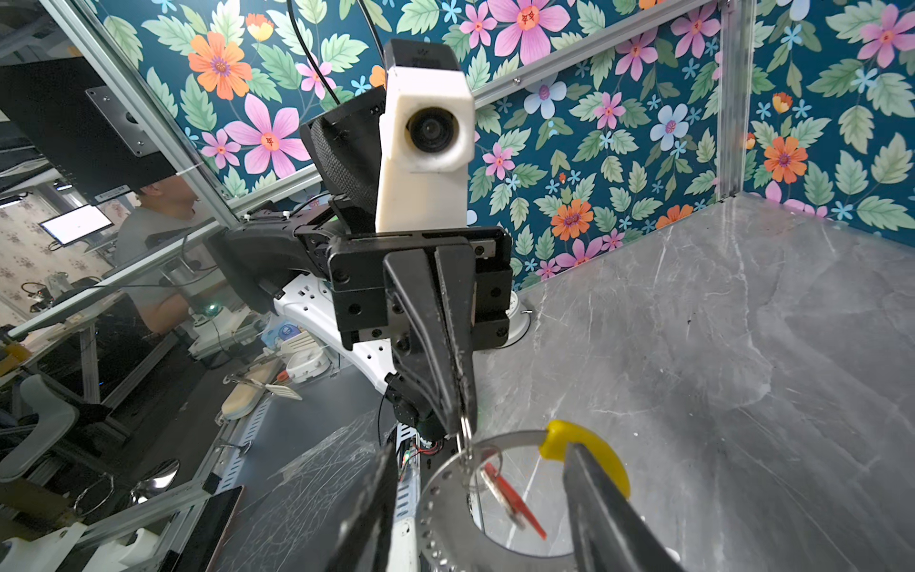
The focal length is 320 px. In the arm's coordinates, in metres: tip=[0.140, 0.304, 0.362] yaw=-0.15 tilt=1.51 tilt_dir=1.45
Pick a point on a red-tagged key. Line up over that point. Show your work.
Red-tagged key: at (512, 497)
Where the gripper would land: below the image
Gap right in the image: about -0.005 m
Gap up in the image: about 0.019 m
Image right, in the arm's axes = (cos(yaw), sin(yaw)) = (cos(-0.15), sin(-0.15)) = (0.989, -0.149)
Image up, in the arm's axes = (-sin(yaw), cos(yaw)) = (0.149, 0.989)
Move = gap right * image right + gap up * image up = -0.005 * (0.989, -0.149) + 0.019 * (0.149, 0.989) = (-0.002, 0.020) m
Target = tip + move = (0.140, 0.304) + (-0.002, 0.020) = (0.138, 0.324) m
Length of the move = sqrt((-0.002)^2 + 0.020^2) = 0.02010 m
Lined up to begin with (within 0.02 m)? 0.02010 >= 0.02, so no
